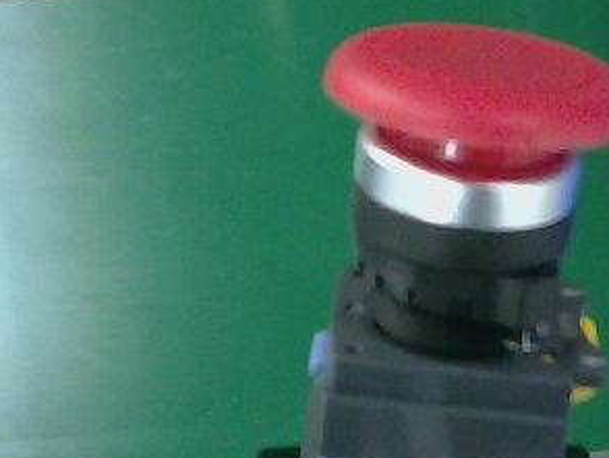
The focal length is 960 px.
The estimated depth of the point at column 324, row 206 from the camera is 0.27 m.
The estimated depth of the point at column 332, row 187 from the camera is 0.27 m.
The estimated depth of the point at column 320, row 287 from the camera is 0.28 m.
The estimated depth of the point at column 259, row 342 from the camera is 0.28 m.
